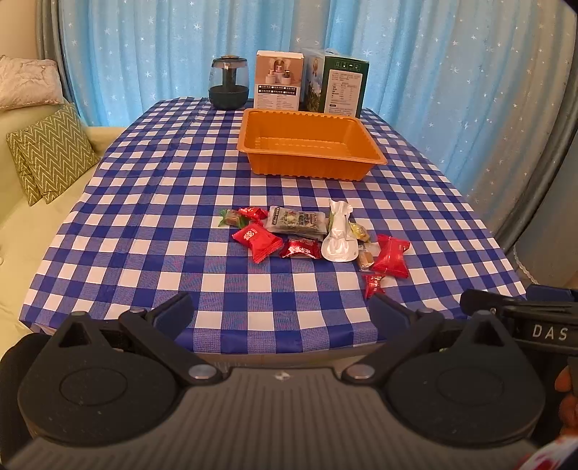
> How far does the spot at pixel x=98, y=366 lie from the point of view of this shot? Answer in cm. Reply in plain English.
The spot at pixel x=98, y=366 appears at a camera distance of 5.2 centimetres.
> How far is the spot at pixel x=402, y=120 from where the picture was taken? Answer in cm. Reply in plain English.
Seen from the camera, the spot at pixel x=402, y=120 lies at a depth of 96.8 centimetres.
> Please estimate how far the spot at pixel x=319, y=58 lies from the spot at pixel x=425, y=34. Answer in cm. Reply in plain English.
In the real scene, the spot at pixel x=319, y=58 and the spot at pixel x=425, y=34 are separated by 52.6 centimetres, point to point.
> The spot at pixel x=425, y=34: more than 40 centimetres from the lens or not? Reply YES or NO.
YES
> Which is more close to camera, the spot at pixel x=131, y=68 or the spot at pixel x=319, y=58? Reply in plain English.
Comparing the spot at pixel x=131, y=68 and the spot at pixel x=319, y=58, the smaller distance from the camera belongs to the spot at pixel x=319, y=58.
